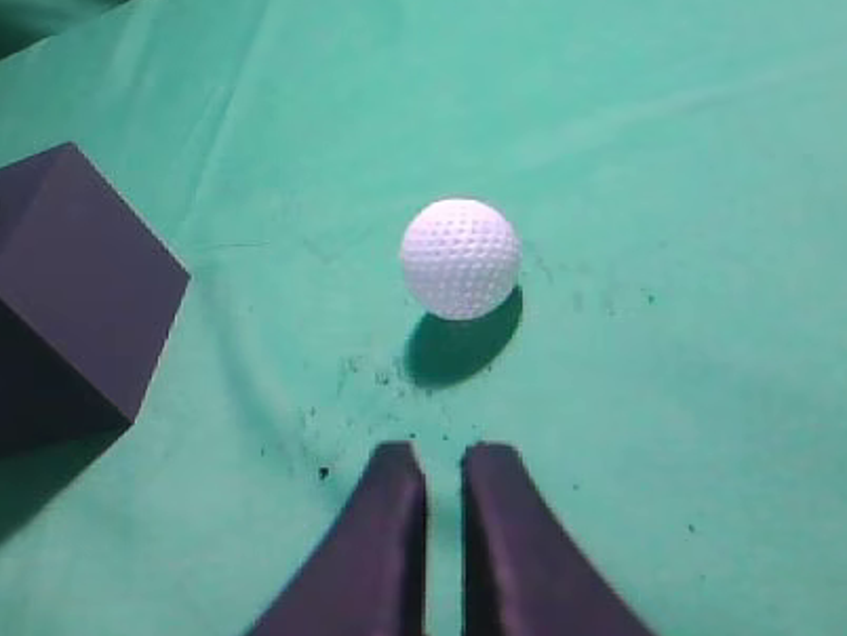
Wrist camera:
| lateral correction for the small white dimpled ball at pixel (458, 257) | right |
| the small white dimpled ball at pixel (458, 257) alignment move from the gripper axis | 1.0 cm to the right; 6.3 cm down |
